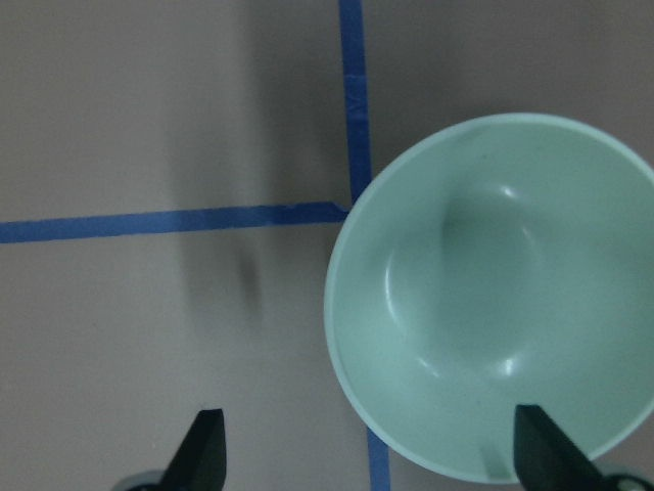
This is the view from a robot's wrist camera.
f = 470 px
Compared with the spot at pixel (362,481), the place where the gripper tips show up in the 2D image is higher.
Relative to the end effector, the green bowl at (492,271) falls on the right.
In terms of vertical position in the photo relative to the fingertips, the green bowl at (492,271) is further up.
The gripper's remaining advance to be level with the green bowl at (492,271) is 63 mm.
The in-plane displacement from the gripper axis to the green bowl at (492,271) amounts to 62 mm to the right and 40 mm up.
